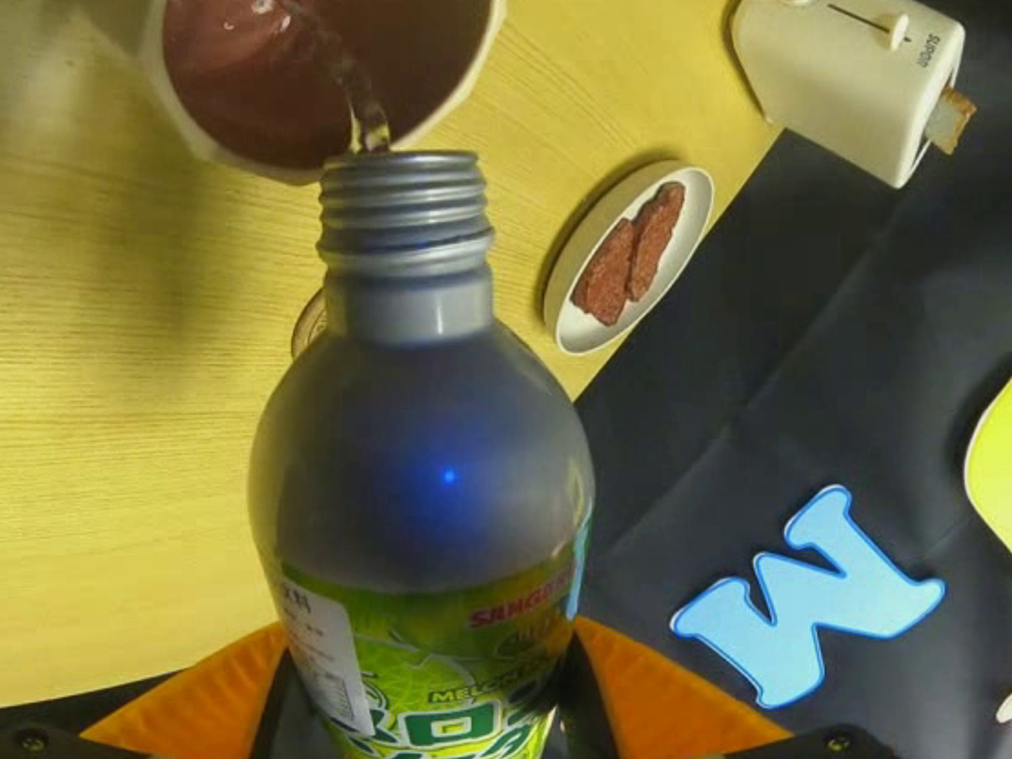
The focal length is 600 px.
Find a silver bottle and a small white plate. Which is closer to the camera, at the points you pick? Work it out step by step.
Silver bottle: at (421, 441), depth: about 8.5 cm
Small white plate: at (579, 330), depth: about 51.6 cm
Depths: 8.5 < 51.6
Closer to the camera: silver bottle
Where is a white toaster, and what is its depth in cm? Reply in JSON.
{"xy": [847, 66], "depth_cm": 28.0}
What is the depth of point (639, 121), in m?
0.38
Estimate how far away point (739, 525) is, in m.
0.68
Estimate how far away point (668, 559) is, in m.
0.73
